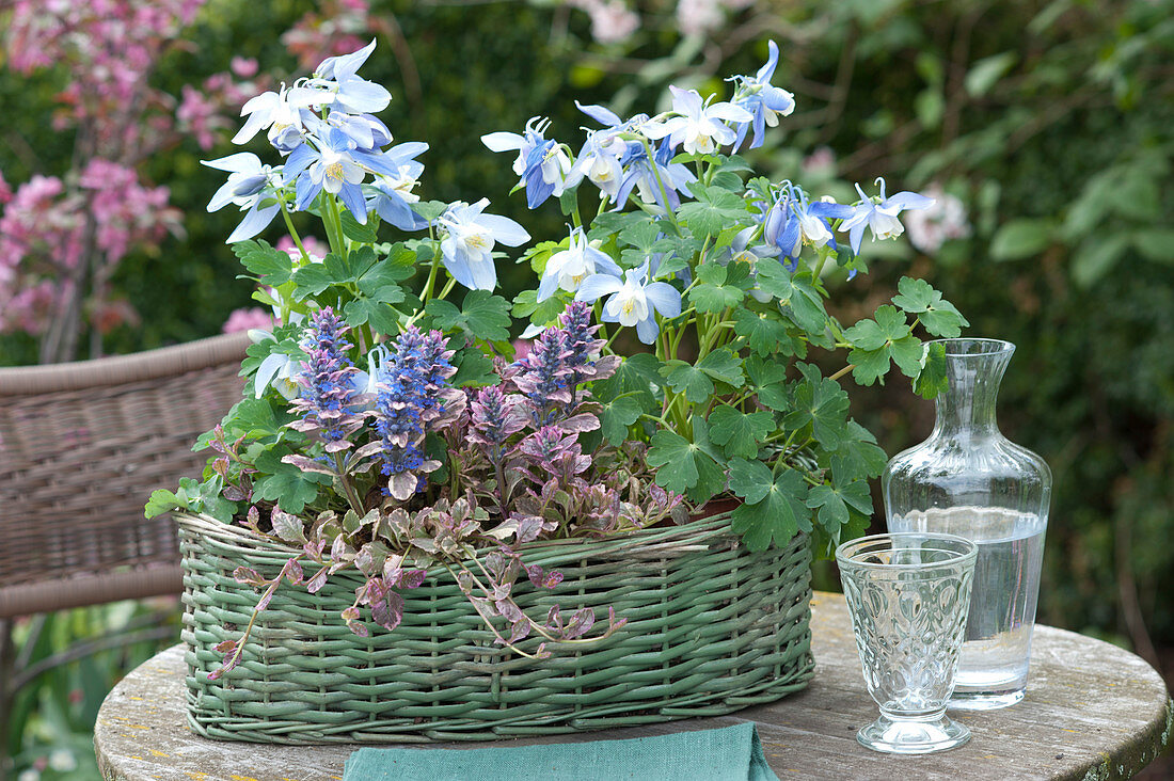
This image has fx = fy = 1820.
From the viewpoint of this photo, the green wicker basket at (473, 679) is 102.5 centimeters away.
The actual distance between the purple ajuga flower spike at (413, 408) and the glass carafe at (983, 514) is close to 34.6 centimeters.
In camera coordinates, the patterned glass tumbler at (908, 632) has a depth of 99.9 centimeters.
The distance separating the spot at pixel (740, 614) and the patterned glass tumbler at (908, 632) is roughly 10.8 centimeters.
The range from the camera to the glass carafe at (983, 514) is 107.4 centimeters.
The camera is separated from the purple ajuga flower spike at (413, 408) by 98.5 centimeters.
